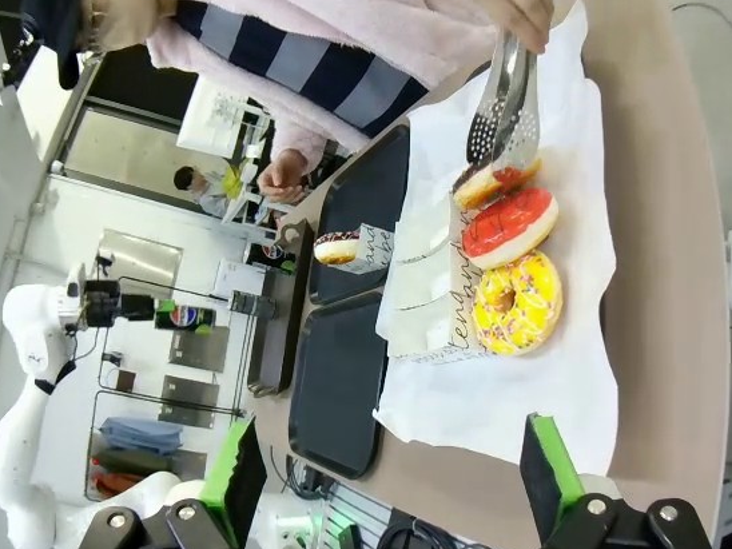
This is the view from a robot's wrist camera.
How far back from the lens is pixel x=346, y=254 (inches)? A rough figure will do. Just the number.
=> 27
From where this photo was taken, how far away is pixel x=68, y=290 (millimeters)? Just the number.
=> 759
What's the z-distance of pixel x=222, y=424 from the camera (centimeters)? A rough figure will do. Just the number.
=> 442
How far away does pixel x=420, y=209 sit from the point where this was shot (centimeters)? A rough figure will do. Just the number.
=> 56
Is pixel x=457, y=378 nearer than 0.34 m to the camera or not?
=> no
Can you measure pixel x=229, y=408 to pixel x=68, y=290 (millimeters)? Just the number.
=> 4022
